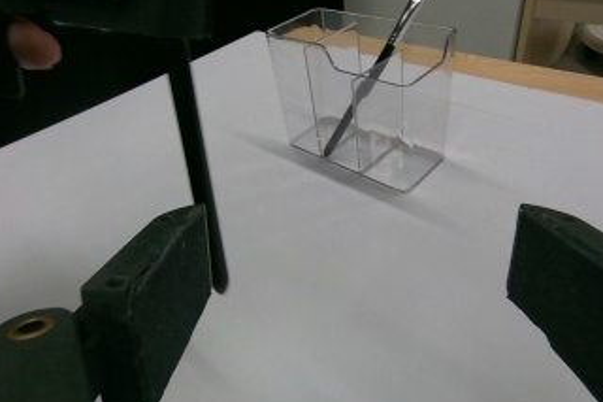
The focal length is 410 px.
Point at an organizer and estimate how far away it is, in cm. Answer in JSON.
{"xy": [400, 116], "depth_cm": 25.8}
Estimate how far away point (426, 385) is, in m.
0.196
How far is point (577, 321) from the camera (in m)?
0.077
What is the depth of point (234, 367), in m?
0.214
